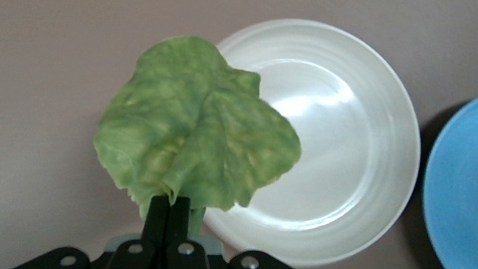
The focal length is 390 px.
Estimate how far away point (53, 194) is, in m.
0.331
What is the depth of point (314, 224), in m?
0.322
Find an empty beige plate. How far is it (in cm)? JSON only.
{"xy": [342, 139], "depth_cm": 33.7}
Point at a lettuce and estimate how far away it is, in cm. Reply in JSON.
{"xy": [197, 132], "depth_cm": 16.1}
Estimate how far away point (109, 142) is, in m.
0.158
